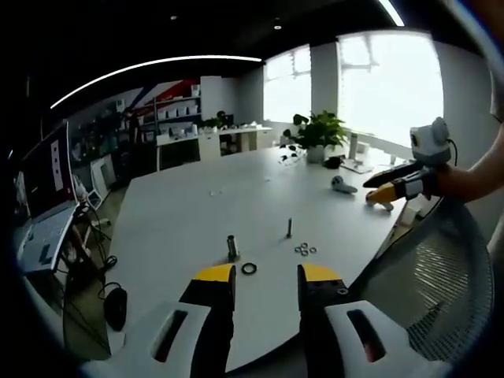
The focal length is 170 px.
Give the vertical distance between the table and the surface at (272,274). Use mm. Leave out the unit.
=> 0
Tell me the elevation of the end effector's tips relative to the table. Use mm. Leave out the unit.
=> 203
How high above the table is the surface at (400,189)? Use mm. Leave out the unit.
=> 221
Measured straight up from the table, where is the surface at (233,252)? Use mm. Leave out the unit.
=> 24
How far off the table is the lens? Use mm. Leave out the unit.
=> 304
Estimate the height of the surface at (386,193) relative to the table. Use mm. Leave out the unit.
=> 211
